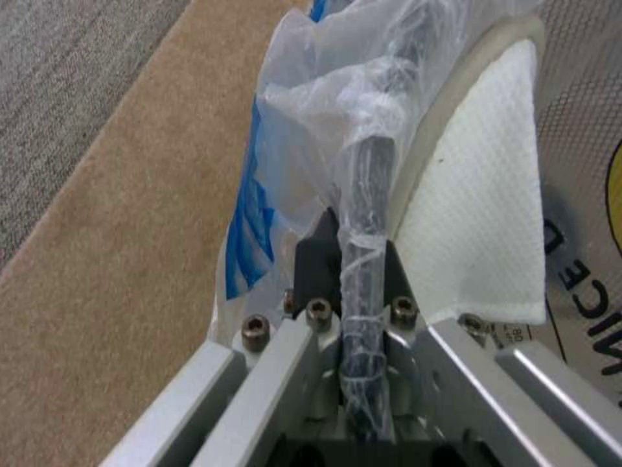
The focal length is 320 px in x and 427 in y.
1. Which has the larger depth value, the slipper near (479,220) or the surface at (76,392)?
The surface at (76,392).
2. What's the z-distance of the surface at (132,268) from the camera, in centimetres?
35.1 cm.
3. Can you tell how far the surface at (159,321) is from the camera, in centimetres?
33.8 cm.
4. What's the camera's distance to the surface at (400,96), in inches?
4.2 in.
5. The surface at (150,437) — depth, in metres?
0.060 m.
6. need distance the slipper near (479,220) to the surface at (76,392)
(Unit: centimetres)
36.4 cm.
